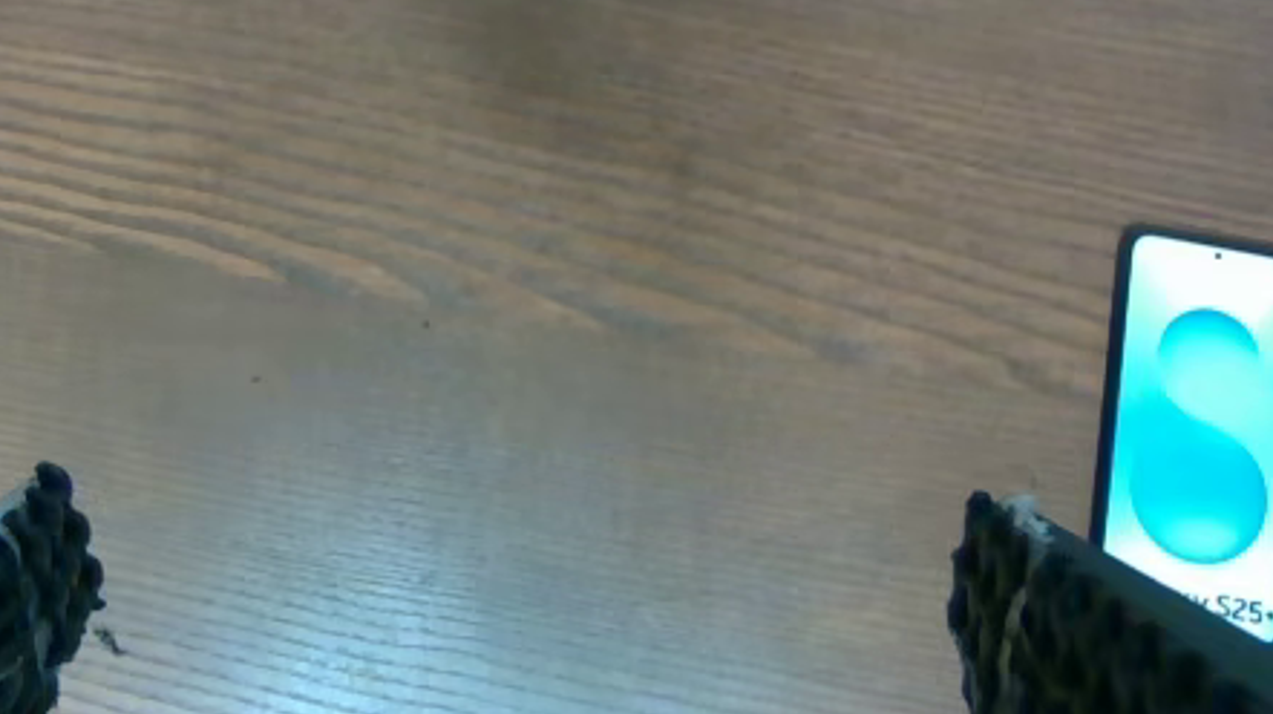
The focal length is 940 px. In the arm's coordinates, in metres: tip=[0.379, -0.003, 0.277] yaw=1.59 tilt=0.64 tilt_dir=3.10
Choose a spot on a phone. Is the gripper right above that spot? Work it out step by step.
Phone: at (1208, 312)
Where the gripper would land: (492, 435)
Offset right in the picture ≈ 0.295 m
Offset up in the picture ≈ 0.051 m
Picture right, in the arm's axes = (cos(yaw), sin(yaw)) = (cos(1.59), sin(1.59)) = (-0.019, 1.000)
Picture up, in the arm's axes = (-sin(yaw), cos(yaw)) = (-1.000, -0.019)
Move = offset right × picture right + offset up × picture up = 0.295 × (-0.019, 1.000) + 0.051 × (-1.000, -0.019) = (-0.057, 0.294) m
Goal = tip + move = (0.379, -0.003) + (-0.057, 0.294) = (0.322, 0.291) m
Distance to move = √((-0.057)² + 0.294²) = 0.299 m
Lined up (within 0.02 m)? 0.299 ≥ 0.02, so no
